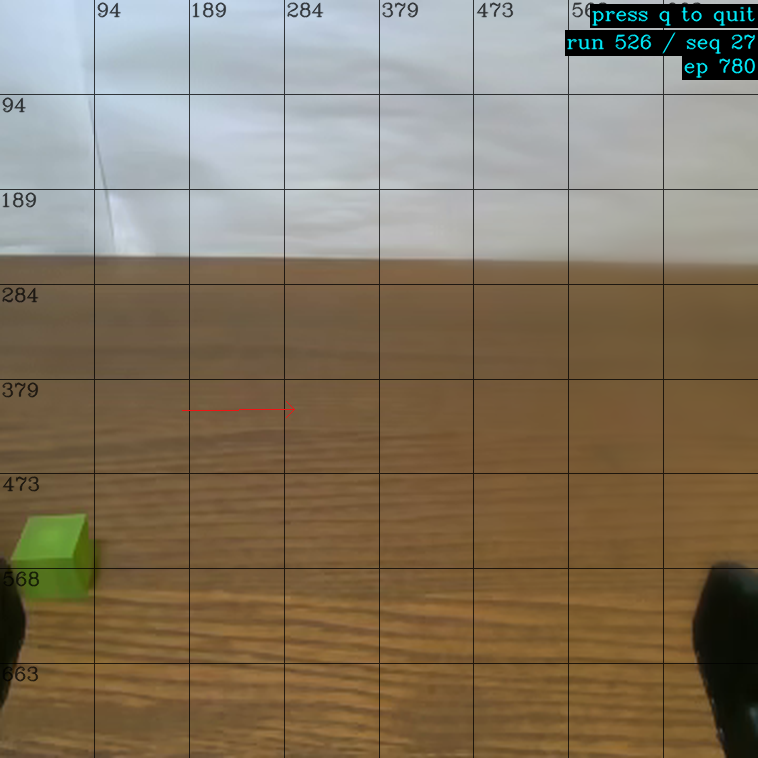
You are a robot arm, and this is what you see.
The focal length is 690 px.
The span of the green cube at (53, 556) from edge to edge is 35 mm.
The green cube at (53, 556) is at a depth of 294 mm.
